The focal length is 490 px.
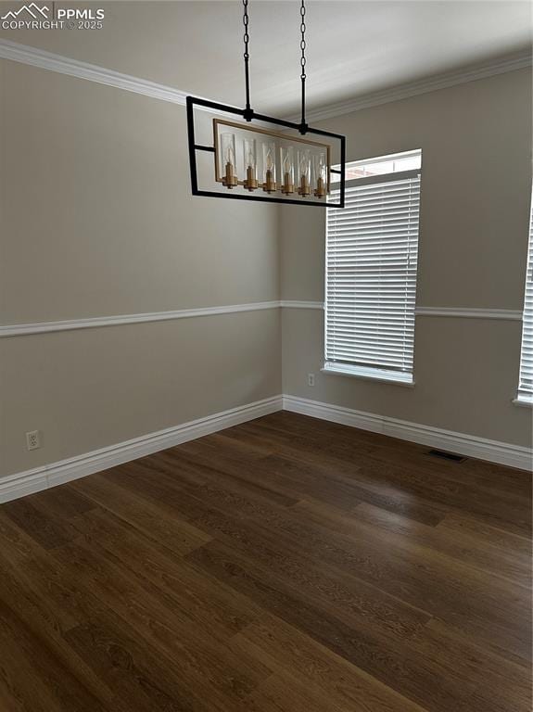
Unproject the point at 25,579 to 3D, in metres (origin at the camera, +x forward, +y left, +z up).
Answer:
(2.30, 1.14, -1.06)

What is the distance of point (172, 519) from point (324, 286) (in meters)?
2.46

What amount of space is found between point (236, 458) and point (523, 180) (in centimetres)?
274

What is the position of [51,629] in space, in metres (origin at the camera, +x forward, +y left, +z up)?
(1.99, 0.88, -1.12)

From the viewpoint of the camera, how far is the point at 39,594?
2.20 meters

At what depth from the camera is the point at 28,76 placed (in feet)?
9.34

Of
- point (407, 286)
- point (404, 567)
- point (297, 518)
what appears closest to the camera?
point (404, 567)

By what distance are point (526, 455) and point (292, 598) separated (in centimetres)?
211

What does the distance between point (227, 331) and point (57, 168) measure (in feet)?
6.04

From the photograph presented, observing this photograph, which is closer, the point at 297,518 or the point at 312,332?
the point at 297,518

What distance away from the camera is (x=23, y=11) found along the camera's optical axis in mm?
2434

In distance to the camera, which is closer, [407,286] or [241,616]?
[241,616]

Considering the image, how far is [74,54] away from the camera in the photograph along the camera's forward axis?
289 cm

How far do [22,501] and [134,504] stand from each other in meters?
0.72

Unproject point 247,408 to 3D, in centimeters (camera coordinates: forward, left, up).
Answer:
(457, 17, -49)

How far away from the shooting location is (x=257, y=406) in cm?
466

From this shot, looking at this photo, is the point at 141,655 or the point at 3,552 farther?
the point at 3,552

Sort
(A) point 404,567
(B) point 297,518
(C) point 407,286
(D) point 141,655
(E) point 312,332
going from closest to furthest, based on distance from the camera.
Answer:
(D) point 141,655 < (A) point 404,567 < (B) point 297,518 < (C) point 407,286 < (E) point 312,332

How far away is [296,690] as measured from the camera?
1.70 m

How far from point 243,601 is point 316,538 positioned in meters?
0.61

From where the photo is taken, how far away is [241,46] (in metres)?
2.81

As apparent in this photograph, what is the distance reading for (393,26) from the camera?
2.62 m

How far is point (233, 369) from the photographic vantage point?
173 inches
